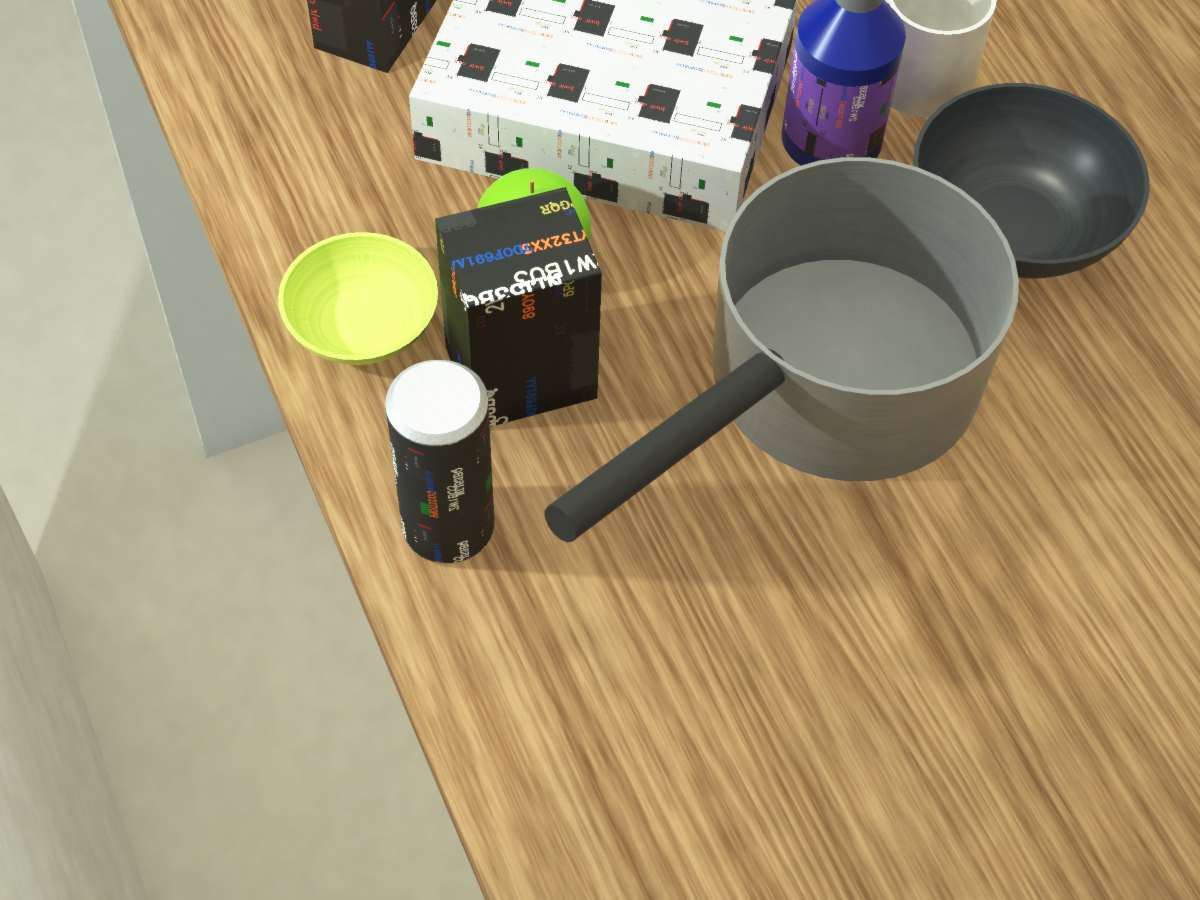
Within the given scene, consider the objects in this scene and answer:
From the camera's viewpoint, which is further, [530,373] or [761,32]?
[761,32]

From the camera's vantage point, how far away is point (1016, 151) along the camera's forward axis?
122.8 cm

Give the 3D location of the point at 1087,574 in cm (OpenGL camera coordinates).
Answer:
(27.9, -7.1, -107.5)

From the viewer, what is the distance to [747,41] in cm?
121.0

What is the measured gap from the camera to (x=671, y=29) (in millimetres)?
1214

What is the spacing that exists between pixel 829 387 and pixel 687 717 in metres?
0.196

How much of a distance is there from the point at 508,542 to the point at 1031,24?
54.6 centimetres

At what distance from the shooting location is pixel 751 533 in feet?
3.560

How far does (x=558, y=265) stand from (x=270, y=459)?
1.195 metres

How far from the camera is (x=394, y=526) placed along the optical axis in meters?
1.083

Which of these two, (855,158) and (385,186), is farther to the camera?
(385,186)

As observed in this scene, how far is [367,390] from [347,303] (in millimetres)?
64

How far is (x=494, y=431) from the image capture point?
3.671 ft

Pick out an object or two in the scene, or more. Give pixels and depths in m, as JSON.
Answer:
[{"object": "bowl", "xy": [1040, 171], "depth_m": 1.226}]

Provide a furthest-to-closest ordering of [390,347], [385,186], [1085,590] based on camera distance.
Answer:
1. [385,186]
2. [390,347]
3. [1085,590]

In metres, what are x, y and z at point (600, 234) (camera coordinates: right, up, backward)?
(0.000, 0.138, -1.200)

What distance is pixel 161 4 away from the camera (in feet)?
4.266

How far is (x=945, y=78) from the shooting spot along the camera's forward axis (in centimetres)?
122.9
